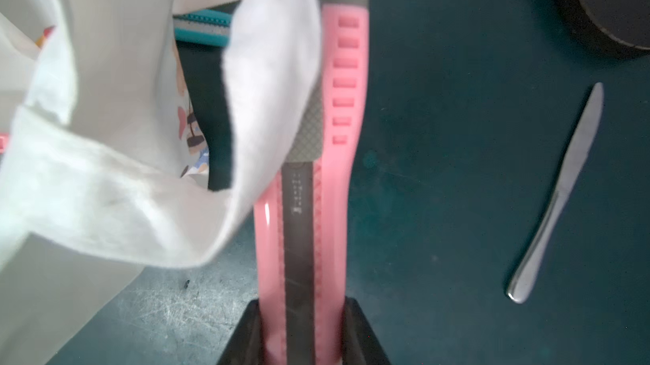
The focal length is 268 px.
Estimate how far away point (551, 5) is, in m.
0.237
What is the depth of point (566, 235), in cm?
23.0
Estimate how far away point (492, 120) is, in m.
0.234
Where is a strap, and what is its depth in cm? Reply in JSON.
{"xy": [114, 195], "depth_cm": 5.7}
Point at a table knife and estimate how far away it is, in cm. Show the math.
Pixel: (558, 195)
Edge pixels: (514, 301), (603, 90)
Size in the image = √((603 - 514)² + (301 - 90)²) = 229 px
Physical size ≈ 18.9 cm
Depth = focal length · physical size / size in the image = 268 · 18.9 / 229 = 22.1 cm
